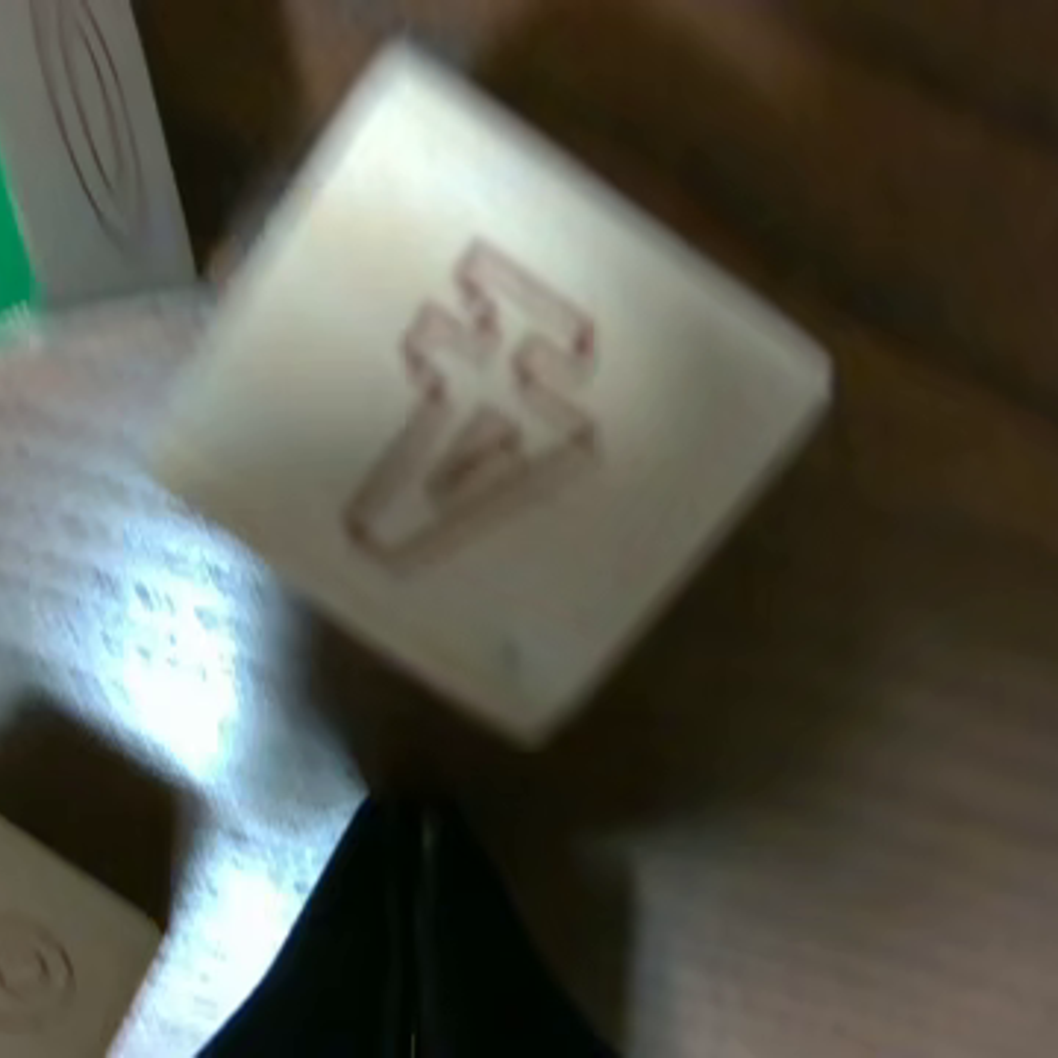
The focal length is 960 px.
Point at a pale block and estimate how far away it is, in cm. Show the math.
Pixel: (495, 407)
Edges: (259, 246), (695, 566)
Span in the image = √((695 − 259)² + (566 − 246)²) = 541 px
Physical span ≈ 3.0 cm
Depth = focal length × physical span ÷ span in the image = 960 × 3.0 ÷ 541 = 5.3 cm
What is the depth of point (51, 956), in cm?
9.3
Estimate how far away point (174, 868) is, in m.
0.101
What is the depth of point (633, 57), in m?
0.075
